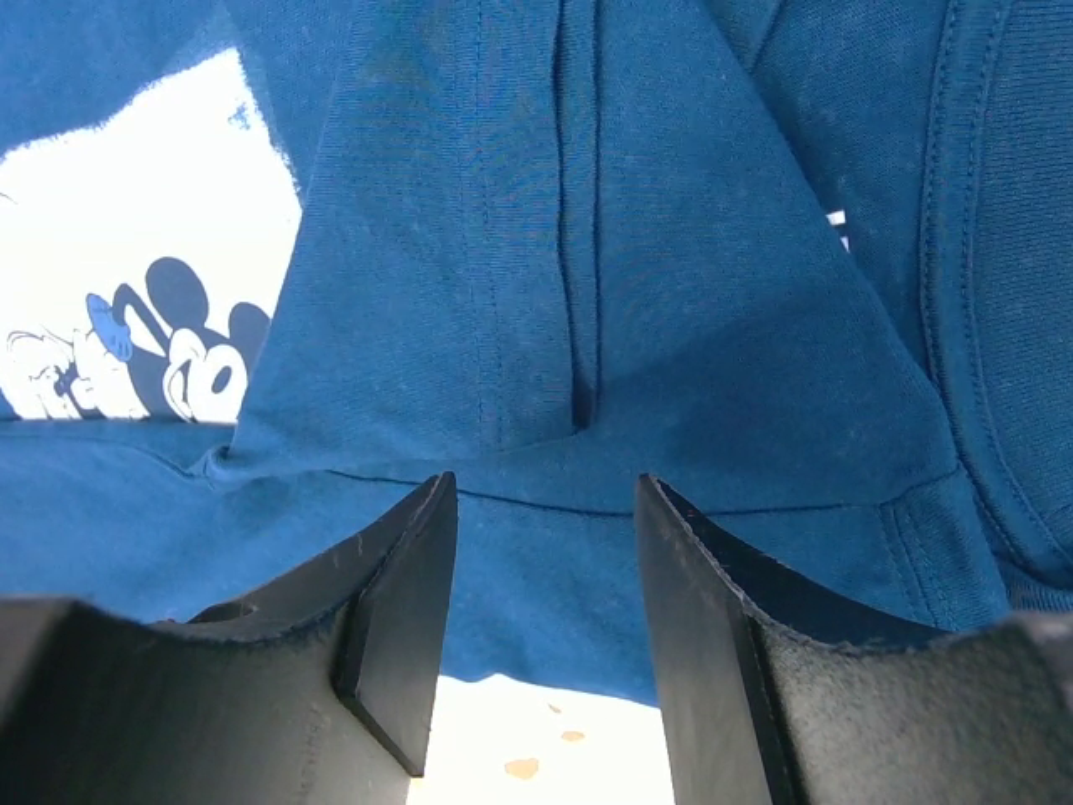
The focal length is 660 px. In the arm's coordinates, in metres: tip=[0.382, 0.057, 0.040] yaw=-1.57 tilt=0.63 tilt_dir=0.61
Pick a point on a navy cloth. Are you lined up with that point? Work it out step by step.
Navy cloth: pixel (575, 277)
Where the gripper would land, going straight down: (577, 455)
Gap right in the picture ≈ -0.001 m
Gap up in the picture ≈ 0.045 m
Picture right, in the arm's axes = (cos(yaw), sin(yaw)) = (cos(-1.57), sin(-1.57)) = (0.001, -1.000)
Picture up, in the arm's axes = (-sin(yaw), cos(yaw)) = (1.000, 0.001)
Move = gap right · picture right + gap up · picture up = -0.001 · (0.001, -1.000) + 0.045 · (1.000, 0.001) = (0.045, 0.001) m
Goal = tip + move = (0.382, 0.057) + (0.045, 0.001) = (0.427, 0.058) m
Length of the move = √(0.045² + 0.001²) = 0.045 m
Lined up (within 0.02 m)? 0.045 ≥ 0.02, so no
